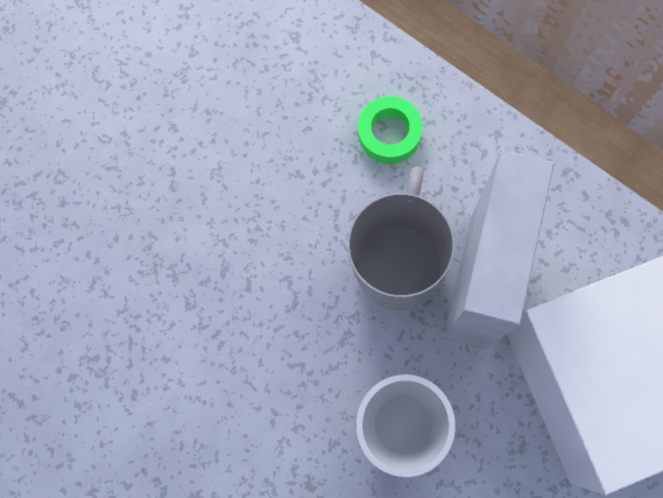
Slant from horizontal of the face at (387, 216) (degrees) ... 88
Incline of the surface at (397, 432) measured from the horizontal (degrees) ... 0
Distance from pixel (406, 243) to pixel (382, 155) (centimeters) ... 7
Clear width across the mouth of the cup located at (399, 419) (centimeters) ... 6
